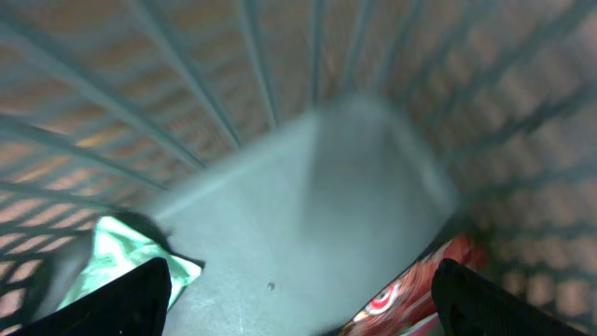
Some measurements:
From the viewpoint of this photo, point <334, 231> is 25 cm away.
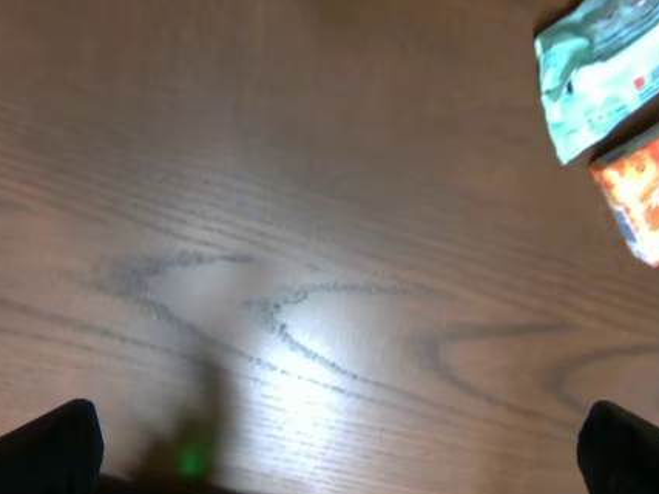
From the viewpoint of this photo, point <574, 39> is 27 cm away.
